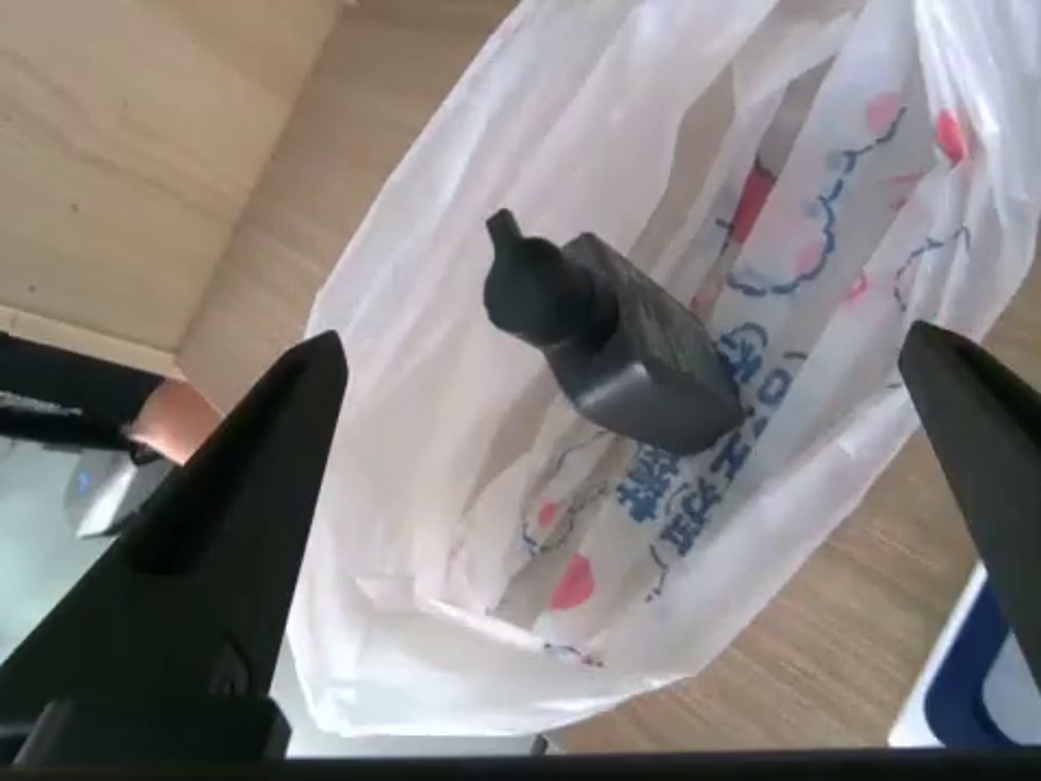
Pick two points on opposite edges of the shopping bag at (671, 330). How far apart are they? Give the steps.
Actual span ~ 20.0 cm
Edge pixels: (415, 143), (872, 478)
Span in pixels = sqrt((872 - 415)**2 + (478 - 143)**2) = 567 px
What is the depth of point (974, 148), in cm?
26.4
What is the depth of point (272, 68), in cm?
55.7
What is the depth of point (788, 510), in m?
0.250
